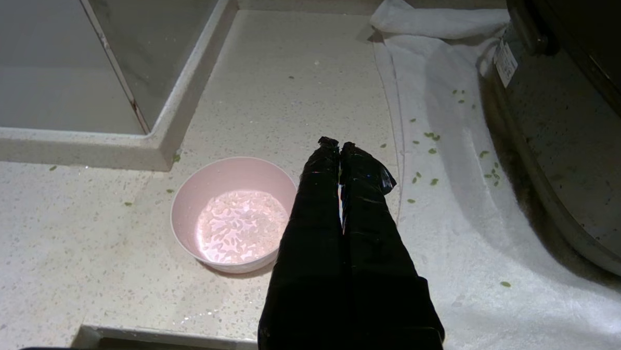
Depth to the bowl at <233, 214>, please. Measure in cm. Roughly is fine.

The camera is 36 cm from the bowl at <233, 214>.

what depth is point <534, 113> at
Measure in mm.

It's 342 mm away.

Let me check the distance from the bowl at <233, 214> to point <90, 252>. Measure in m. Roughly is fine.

Looks like 0.14 m.

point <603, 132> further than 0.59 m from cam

No

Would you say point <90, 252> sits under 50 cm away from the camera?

Yes

